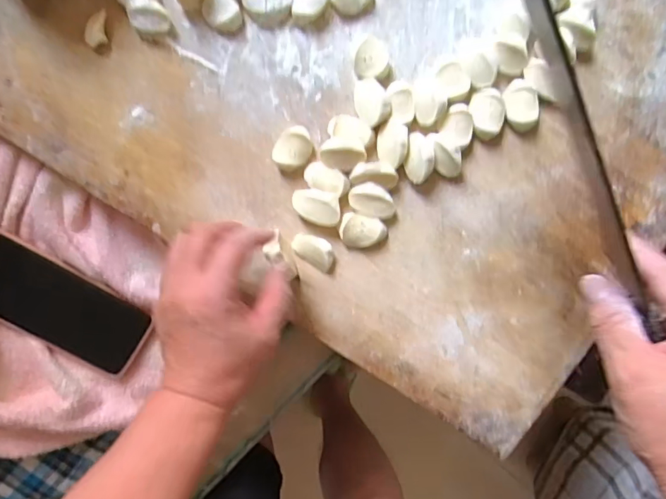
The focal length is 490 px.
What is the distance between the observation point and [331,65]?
0.387 m

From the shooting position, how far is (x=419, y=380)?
409 millimetres

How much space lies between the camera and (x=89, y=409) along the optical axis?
0.455m

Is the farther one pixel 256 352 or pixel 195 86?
pixel 195 86

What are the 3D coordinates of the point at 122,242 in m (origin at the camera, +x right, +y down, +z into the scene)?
(-0.188, -0.007, 0.437)

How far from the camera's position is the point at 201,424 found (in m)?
0.298

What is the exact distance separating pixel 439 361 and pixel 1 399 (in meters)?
0.393

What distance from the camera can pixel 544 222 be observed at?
0.394 metres

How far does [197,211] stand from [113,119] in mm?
99

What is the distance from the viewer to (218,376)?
0.309 m

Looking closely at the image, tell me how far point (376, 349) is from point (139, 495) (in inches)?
8.17

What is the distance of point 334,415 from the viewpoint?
813 millimetres

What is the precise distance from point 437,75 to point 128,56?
24.5 centimetres

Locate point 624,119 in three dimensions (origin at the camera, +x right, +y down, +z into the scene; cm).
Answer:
(22.8, -10.2, 38.5)

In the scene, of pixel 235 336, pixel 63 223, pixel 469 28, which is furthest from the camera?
pixel 63 223

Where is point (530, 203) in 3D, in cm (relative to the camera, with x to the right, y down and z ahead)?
(15.9, -3.7, 39.4)

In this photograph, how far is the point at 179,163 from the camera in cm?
39.8

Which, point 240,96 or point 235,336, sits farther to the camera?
point 240,96

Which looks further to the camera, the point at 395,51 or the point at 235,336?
the point at 395,51

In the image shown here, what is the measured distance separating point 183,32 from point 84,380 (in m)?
0.323

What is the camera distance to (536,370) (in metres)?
0.406

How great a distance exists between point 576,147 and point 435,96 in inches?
4.79

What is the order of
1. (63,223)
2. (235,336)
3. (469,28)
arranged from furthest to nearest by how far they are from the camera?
(63,223) → (469,28) → (235,336)
